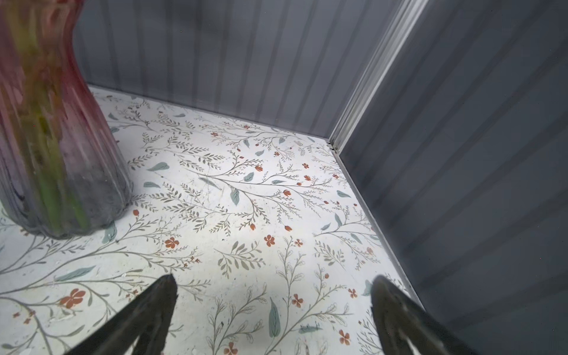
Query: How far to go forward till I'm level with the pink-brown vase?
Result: Approx. 3.9 inches
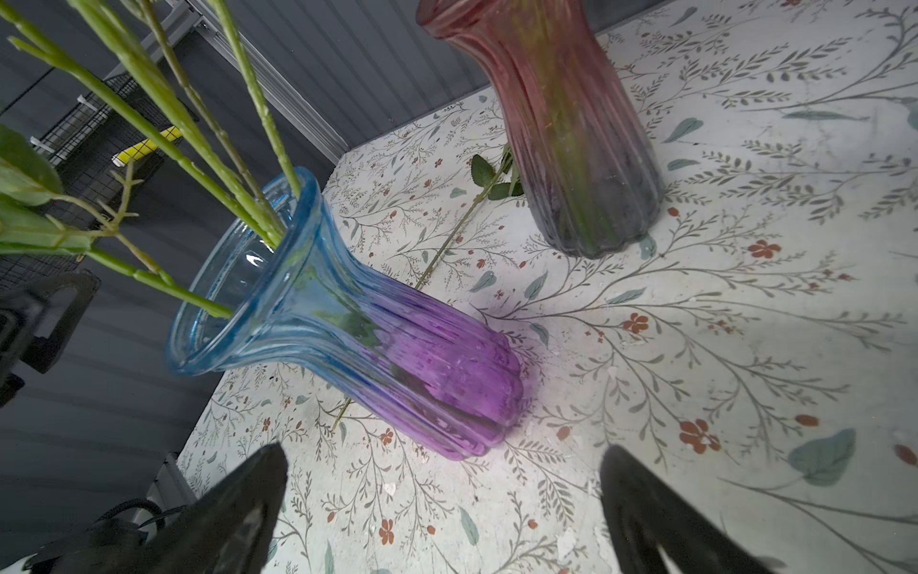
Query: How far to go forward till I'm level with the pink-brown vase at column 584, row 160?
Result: Approx. 6.4 inches
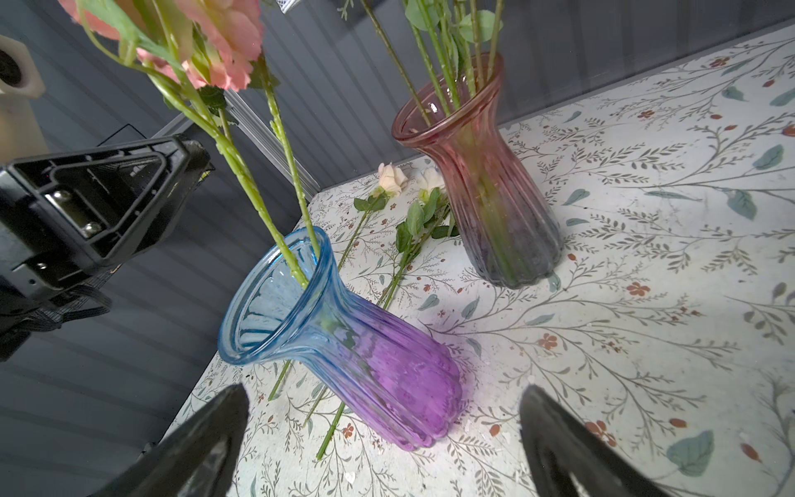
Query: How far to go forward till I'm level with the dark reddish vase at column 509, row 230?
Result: Approx. 7.3 inches
